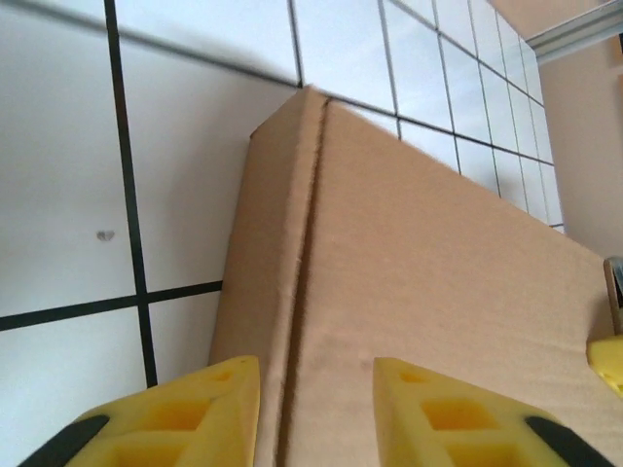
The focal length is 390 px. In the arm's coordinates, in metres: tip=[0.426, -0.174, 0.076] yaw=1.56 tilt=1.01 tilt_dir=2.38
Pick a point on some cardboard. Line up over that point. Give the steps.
Cardboard: pixel (368, 253)
Spot straight below the gripper: (169, 355)
Error right in the picture: about 0.050 m
Error up in the picture: about 0.039 m
Picture right, in the arm's axes = (cos(yaw), sin(yaw)) = (cos(1.56), sin(1.56)) = (0.011, 1.000)
Picture up, in the arm's axes = (-sin(yaw), cos(yaw)) = (-1.000, 0.011)
Move = error right * picture right + error up * picture up = 0.050 * (0.011, 1.000) + 0.039 * (-1.000, 0.011) = (-0.038, 0.050) m
New position = tip + move = (0.426, -0.174) + (-0.038, 0.050) = (0.388, -0.124) m
Distance to move = sqrt((-0.038)^2 + 0.050^2) = 0.063 m
Lined up before the move (within 0.02 m)? 0.063 >= 0.02, so no
